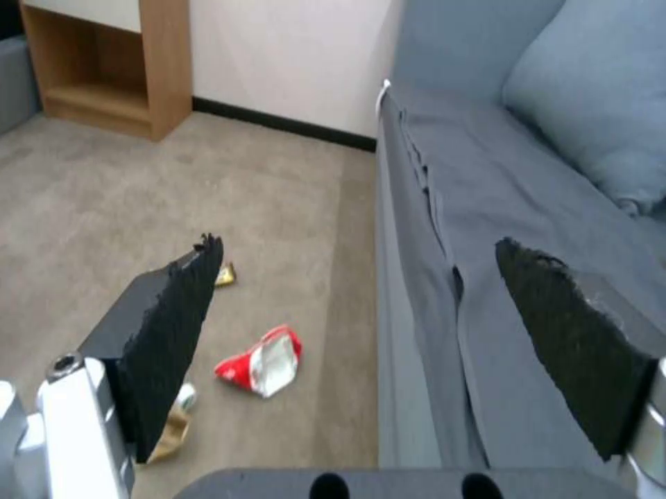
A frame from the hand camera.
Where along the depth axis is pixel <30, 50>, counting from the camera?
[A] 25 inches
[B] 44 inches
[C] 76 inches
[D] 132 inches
B
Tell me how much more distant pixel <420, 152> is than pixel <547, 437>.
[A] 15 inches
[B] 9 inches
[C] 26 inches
A
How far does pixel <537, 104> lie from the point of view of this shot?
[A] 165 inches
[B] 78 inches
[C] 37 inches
C
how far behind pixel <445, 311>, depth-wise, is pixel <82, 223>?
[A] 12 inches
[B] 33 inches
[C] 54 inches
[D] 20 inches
D
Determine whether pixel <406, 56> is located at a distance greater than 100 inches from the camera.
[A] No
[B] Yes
A
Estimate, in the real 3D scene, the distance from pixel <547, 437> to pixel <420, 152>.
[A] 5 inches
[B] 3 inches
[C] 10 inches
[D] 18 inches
D
